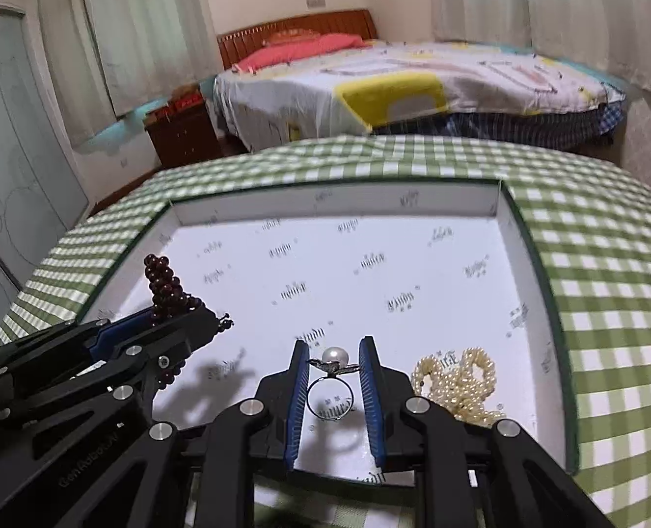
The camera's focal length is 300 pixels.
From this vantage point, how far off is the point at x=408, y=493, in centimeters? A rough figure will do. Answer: 10 centimeters
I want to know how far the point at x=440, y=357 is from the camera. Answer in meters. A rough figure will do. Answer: 0.15 meters
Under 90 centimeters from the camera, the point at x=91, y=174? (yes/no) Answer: no
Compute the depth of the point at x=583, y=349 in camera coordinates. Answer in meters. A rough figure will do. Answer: 0.12 meters
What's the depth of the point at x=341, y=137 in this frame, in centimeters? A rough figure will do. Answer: 43 centimeters
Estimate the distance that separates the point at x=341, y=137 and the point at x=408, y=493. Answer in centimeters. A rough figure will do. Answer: 45 centimeters
